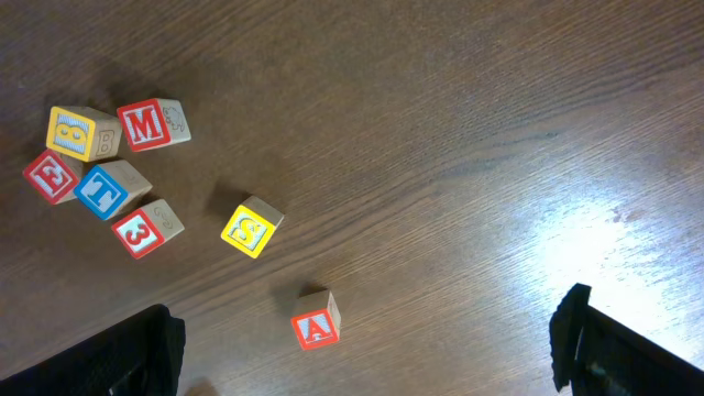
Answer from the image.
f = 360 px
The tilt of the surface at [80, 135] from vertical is 89 degrees.
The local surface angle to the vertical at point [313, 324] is 89 degrees.
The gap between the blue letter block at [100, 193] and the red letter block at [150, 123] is 1in.
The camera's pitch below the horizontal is 77 degrees.
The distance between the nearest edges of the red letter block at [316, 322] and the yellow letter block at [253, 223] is 2in.
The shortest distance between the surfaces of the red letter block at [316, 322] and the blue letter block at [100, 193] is 6in.
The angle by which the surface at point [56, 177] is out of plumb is 90 degrees.
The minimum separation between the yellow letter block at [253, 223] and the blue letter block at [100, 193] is 3in.
